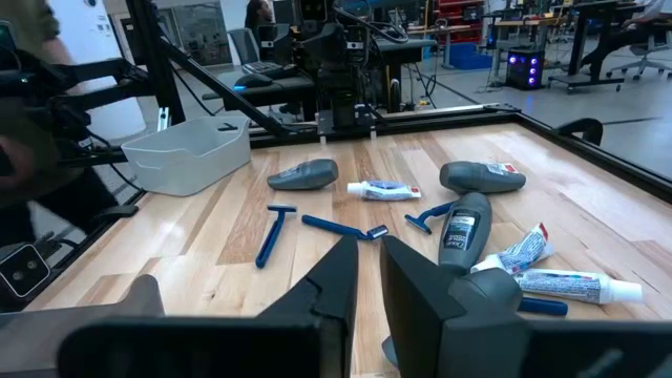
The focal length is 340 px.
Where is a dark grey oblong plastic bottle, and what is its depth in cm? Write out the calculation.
Position in the image: (467, 176)
Edge pixels: (440, 177), (525, 177)
Size in the image = 525 − 440 = 85 px
Actual size ≈ 11.7 cm
Depth = focal length × actual size ÷ size in the image = 340 × 11.7 ÷ 85 = 46.8 cm
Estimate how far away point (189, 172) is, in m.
0.540
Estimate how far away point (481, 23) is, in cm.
475.8
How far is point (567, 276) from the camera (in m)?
0.295
